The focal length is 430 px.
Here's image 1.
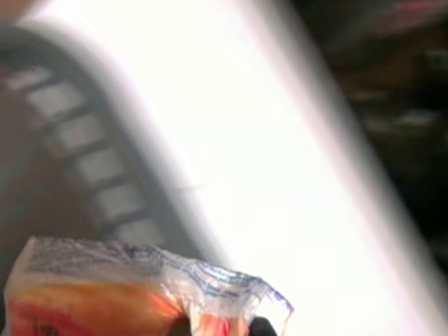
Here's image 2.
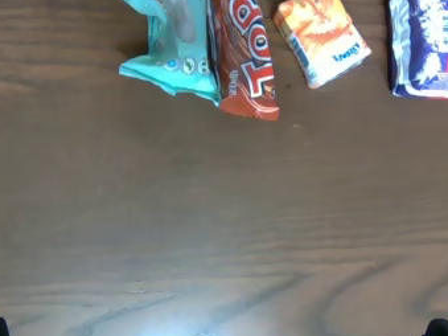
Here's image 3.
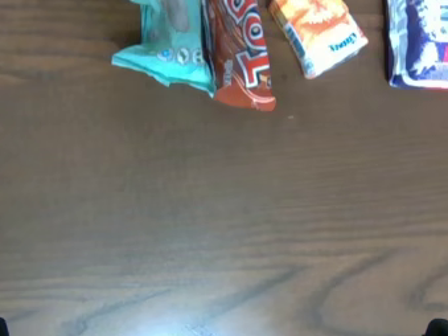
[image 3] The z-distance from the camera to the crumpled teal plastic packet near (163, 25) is 32 cm.
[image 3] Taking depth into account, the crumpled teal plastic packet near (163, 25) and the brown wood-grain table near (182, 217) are 15 cm apart.
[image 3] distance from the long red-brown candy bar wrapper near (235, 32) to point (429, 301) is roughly 28 cm
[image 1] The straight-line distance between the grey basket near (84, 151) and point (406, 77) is 248 cm.
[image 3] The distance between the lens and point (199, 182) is 36 cm.
